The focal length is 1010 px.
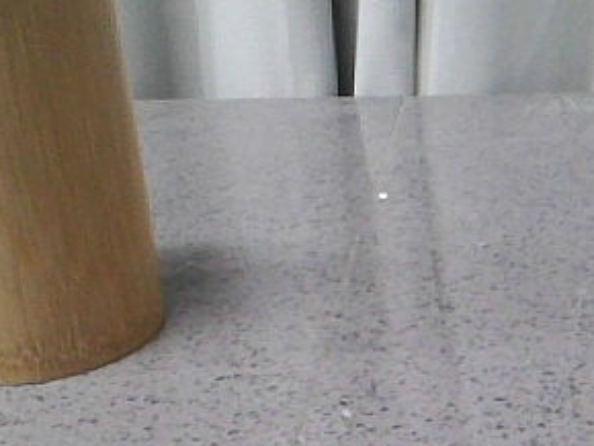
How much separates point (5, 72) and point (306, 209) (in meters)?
0.201

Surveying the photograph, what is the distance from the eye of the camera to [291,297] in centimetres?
38.8

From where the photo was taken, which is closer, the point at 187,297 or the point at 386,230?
the point at 187,297

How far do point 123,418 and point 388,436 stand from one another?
3.25 inches

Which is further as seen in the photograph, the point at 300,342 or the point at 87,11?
the point at 300,342

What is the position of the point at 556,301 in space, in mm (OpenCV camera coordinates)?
(96, 29, 364)

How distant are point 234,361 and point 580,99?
0.379 meters

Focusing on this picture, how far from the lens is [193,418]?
0.310m

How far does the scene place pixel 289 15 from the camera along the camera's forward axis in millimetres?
671

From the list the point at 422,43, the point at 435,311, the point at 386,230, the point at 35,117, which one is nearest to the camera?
the point at 35,117

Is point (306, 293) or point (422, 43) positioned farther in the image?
point (422, 43)

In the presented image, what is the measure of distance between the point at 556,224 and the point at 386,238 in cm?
7.6

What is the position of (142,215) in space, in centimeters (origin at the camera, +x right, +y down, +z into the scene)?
(-5.3, -0.2, 35.7)

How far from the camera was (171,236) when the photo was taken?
1.515 ft

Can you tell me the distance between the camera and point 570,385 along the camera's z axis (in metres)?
0.307

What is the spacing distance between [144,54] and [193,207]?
25.6 centimetres

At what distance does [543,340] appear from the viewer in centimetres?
33.8

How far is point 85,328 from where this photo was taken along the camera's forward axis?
33.9 cm

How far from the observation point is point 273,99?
691mm

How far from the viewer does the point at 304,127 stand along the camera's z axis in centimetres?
61.7

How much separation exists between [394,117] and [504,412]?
0.350 metres

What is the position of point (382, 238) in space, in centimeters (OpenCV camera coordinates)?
(3.7, 0.7, 44.1)

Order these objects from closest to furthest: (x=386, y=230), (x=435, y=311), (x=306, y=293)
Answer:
(x=435, y=311), (x=306, y=293), (x=386, y=230)
